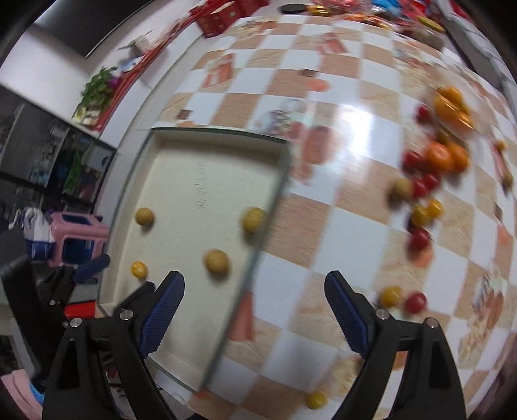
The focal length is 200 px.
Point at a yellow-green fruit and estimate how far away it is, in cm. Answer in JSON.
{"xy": [254, 215], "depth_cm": 17.5}
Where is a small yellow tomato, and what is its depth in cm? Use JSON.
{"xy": [419, 217], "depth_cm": 13.9}
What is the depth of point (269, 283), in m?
0.18
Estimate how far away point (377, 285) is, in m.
0.15
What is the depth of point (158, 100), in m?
1.21
